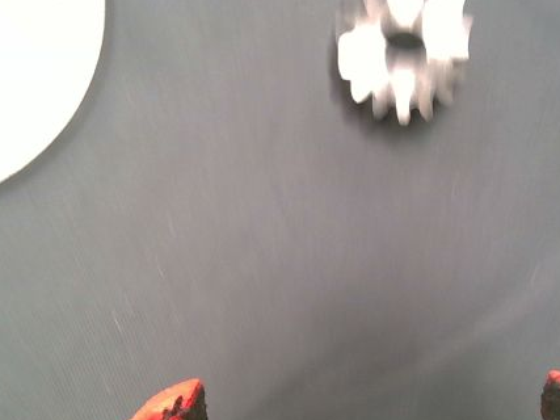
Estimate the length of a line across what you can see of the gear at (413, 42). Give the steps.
True size ≈ 4.4 cm
Edge pixels: (348, 16), (463, 62)
Size in pixels = √((463 - 348)² + (62 - 16)²) = 124 px
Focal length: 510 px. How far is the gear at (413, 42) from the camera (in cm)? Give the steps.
Depth = focal length · true size / size in pixels = 510 · 4.4 / 124 = 18.1 cm
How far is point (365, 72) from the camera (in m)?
0.170
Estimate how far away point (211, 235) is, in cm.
16.4
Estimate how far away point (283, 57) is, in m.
0.169
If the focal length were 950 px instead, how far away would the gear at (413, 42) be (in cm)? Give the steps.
Depth = focal length · true size / size in pixels = 950 · 4.4 / 124 = 33.7 cm
